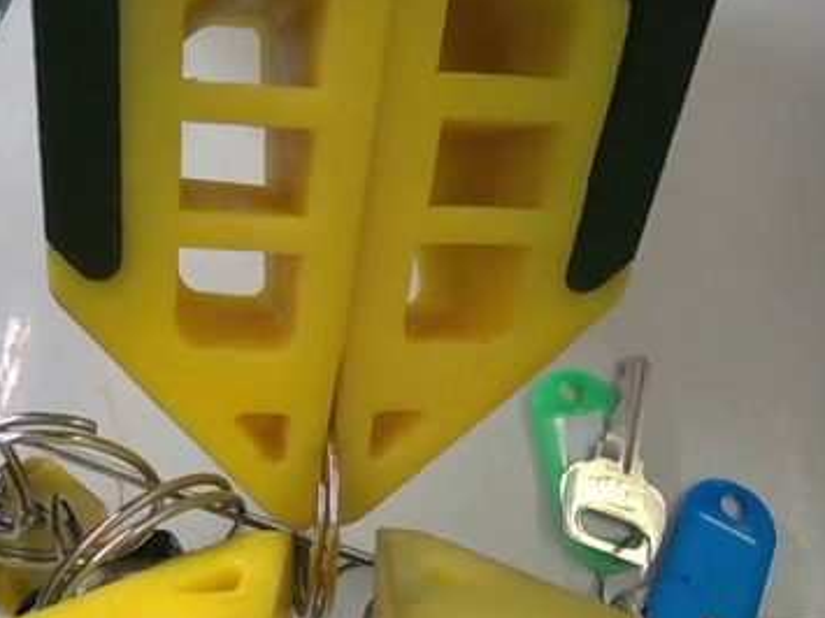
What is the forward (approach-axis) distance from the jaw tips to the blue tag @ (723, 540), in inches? Looking down the gripper's axis, the fingertips are behind the blue tag @ (723, 540) by 3.3 in.
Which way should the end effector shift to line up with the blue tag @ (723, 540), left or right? With the gripper as reference, the blue tag @ (723, 540) sits to the right.
